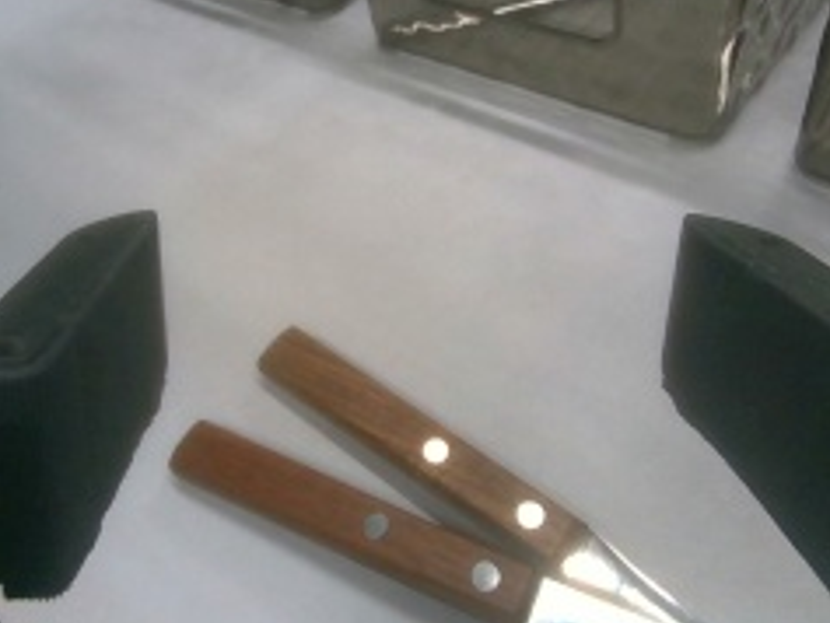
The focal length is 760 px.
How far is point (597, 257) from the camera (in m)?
0.228
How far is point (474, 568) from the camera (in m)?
0.160
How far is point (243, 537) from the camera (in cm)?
19.1
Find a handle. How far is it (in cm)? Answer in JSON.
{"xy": [415, 551], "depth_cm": 16.7}
